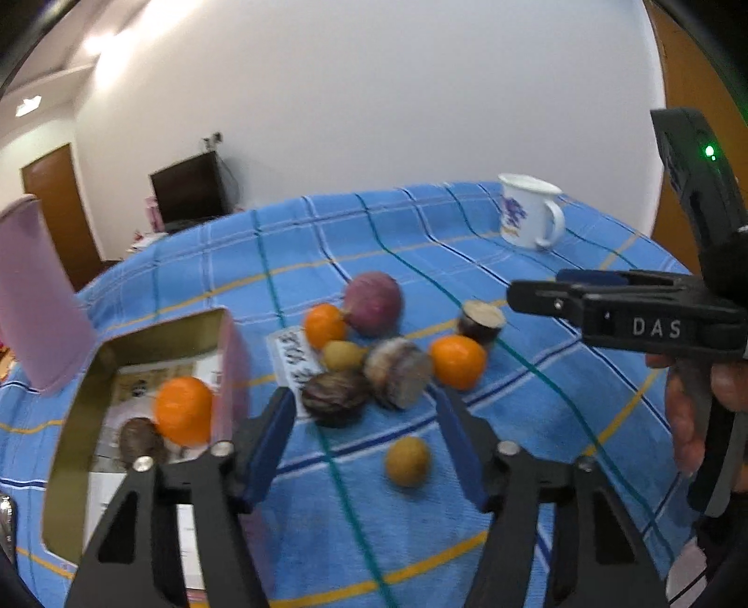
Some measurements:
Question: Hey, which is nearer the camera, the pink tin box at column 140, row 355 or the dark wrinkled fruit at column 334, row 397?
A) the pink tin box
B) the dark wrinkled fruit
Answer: B) the dark wrinkled fruit

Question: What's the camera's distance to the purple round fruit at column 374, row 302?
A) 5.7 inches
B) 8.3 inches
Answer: B) 8.3 inches

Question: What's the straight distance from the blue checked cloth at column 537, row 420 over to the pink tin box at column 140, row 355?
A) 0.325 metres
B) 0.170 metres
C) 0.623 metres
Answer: A) 0.325 metres

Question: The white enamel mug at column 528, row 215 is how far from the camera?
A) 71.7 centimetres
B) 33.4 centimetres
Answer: B) 33.4 centimetres

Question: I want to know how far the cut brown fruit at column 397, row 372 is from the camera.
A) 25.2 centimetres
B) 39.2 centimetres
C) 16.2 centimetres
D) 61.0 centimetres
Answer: C) 16.2 centimetres

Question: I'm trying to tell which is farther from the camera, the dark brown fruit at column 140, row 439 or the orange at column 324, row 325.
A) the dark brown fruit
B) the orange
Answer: B) the orange

